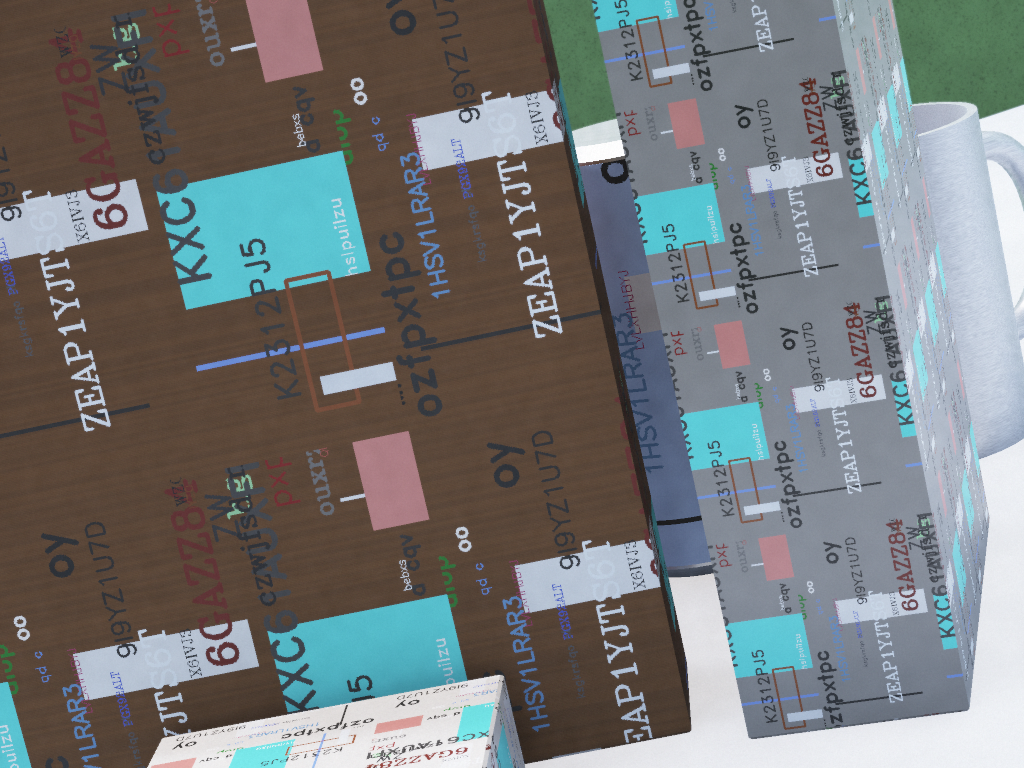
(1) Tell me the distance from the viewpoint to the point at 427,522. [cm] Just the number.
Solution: 70.1
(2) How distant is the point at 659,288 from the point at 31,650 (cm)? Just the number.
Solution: 18.8
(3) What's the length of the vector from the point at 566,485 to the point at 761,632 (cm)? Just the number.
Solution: 6.1
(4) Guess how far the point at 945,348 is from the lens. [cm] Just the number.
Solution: 77.7
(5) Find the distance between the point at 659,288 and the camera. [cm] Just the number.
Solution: 67.1
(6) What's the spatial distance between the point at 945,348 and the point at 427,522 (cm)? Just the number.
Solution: 16.7
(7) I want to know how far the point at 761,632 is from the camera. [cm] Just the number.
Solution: 68.9
